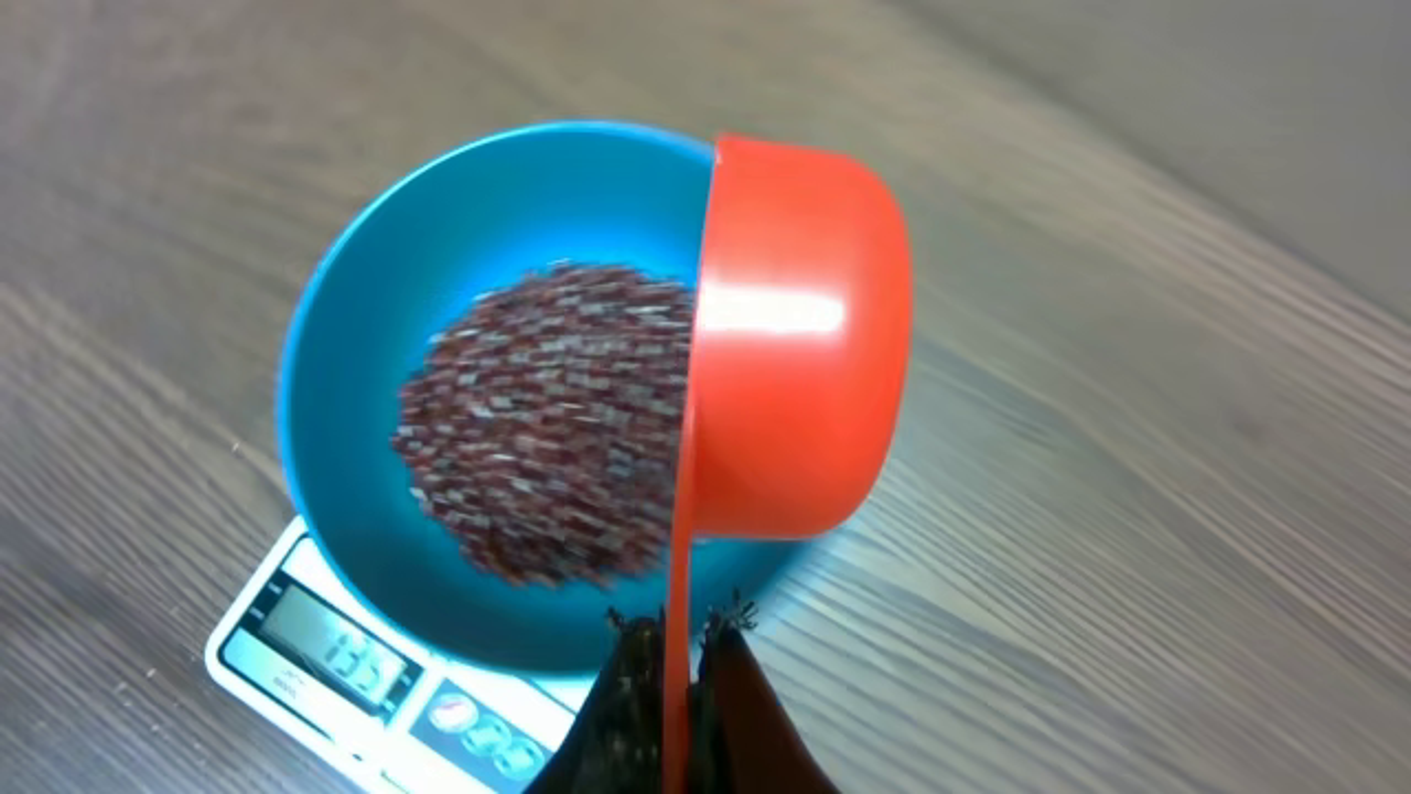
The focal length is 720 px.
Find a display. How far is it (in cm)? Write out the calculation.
Position in the image: (305, 627)
Opposite edges: (276, 607), (392, 684)
Size in the image = sqrt((392 - 276)**2 + (684 - 607)**2) = 139 px
Real size ~ 5.1 cm
Depth = focal length * real size / size in the image = 720 * 5.1 / 139 = 26.4 cm
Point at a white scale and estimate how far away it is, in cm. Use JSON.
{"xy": [424, 724], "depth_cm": 25.5}
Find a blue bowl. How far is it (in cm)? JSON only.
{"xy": [580, 190], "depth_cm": 24.7}
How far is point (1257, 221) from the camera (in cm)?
36.4
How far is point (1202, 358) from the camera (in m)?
0.34
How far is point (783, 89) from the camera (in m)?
0.36
